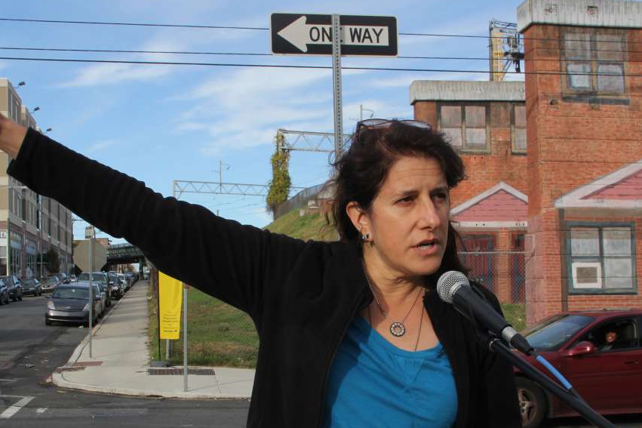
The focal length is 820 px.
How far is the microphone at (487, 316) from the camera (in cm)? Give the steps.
Opposite edges: (447, 271), (527, 355)
True size across the view ~ 28.9 cm
Size in the image = sqrt((527 - 447)**2 + (355 - 271)**2) = 116 px
Distance = focal length * true size / size in the image = 820 * 28.9 / 116 = 204.3 cm
